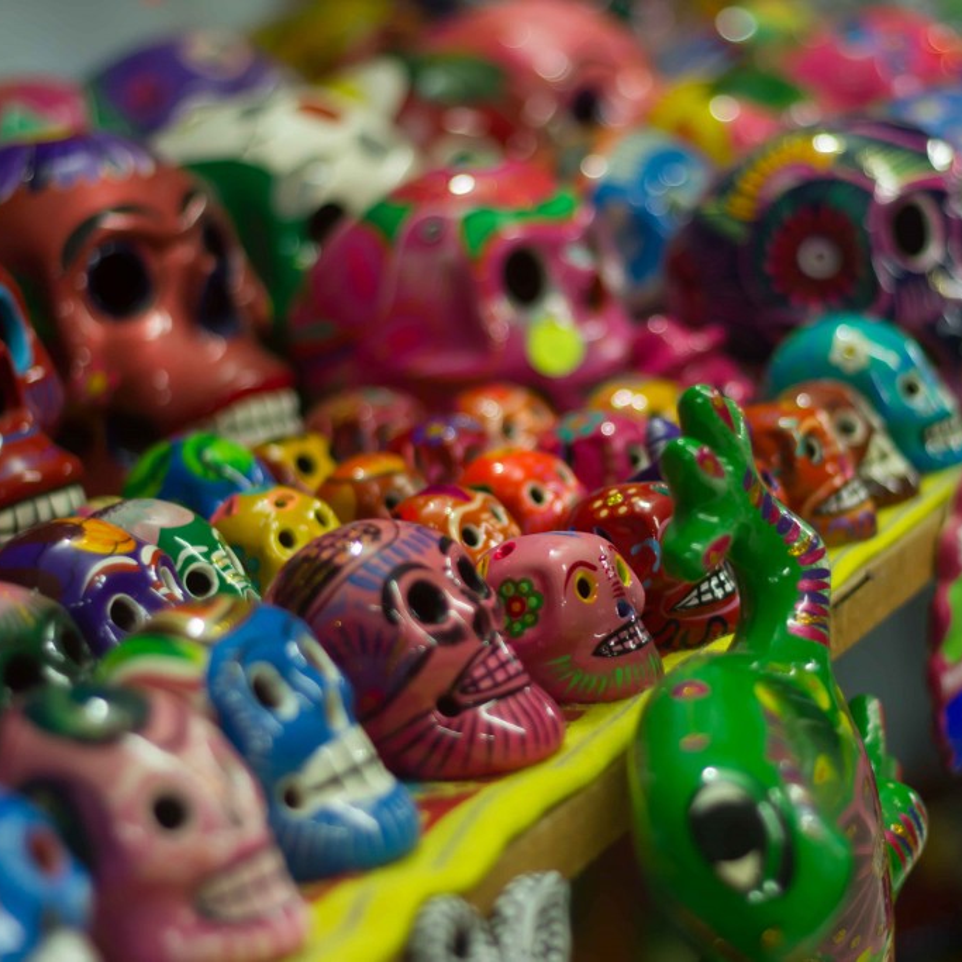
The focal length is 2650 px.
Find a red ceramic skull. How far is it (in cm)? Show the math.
Location: (128, 289)
Endpoints: (2, 147), (268, 438)
Apparent size = sqrt((268 - 2)^2 + (438 - 147)^2) = 394 px
Real size ≈ 11.1 cm
Distance from the camera = focal length * real size / apparent size = 2650 * 11.1 / 394 = 74.7 cm
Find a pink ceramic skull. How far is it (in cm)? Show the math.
Location: (462, 293)
Endpoints: (297, 307), (603, 279)
Apparent size = sqrt((603 - 297)^2 + (307 - 279)^2) = 307 px
Real size ≈ 9.3 cm
Distance from the camera = focal length * real size / apparent size = 2650 * 9.3 / 307 = 80.3 cm
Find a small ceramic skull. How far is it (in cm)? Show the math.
Location: (420, 651)
Endpoints: (326, 535), (521, 766)
Apparent size = sqrt((521 - 326)^2 + (766 - 535)^2) = 302 px
Real size ≈ 6.6 cm
Distance from the camera = focal length * real size / apparent size = 2650 * 6.6 / 302 = 57.9 cm
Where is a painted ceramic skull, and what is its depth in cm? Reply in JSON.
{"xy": [866, 257], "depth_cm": 81.8}
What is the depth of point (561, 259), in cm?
81.2
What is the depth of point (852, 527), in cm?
70.9
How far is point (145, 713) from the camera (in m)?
0.51
